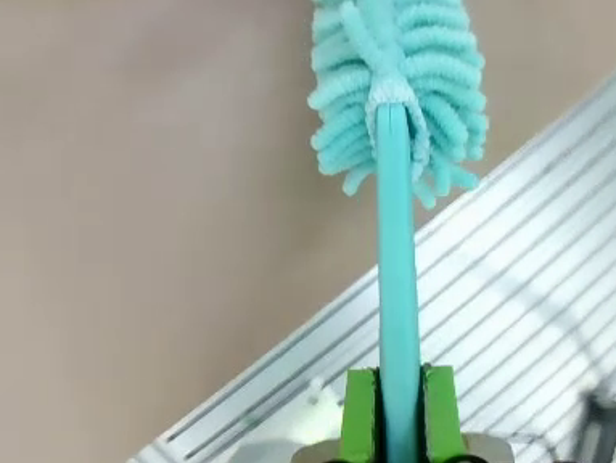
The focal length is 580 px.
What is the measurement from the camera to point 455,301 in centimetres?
63.5

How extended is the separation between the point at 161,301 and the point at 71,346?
0.303 ft

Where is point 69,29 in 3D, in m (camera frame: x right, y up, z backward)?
(-0.199, 0.165, -0.437)

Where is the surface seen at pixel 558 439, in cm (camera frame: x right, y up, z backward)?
(31.6, -26.8, -66.7)

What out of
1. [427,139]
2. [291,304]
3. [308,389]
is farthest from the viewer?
[308,389]

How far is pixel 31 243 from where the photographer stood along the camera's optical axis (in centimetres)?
45.6

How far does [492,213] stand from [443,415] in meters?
0.531

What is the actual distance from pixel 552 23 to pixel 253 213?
31.1cm

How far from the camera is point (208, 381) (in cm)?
48.3

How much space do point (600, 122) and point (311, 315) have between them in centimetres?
42.3

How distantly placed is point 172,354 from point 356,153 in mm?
324

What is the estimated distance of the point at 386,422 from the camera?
14.3 centimetres

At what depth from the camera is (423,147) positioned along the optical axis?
7.74 inches

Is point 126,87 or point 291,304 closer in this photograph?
point 126,87

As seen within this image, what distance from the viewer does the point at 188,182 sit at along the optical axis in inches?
18.17

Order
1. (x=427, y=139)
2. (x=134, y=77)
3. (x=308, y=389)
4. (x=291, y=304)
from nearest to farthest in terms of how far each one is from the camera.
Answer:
(x=427, y=139), (x=134, y=77), (x=291, y=304), (x=308, y=389)

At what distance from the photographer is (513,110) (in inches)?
18.71

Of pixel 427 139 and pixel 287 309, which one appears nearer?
pixel 427 139

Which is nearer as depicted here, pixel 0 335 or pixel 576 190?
pixel 0 335

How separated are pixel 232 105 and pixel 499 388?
1.474 ft

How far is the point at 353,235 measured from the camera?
0.478 m

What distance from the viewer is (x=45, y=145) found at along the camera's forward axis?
44.8 cm

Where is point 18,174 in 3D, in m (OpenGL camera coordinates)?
(-0.243, 0.047, -0.448)
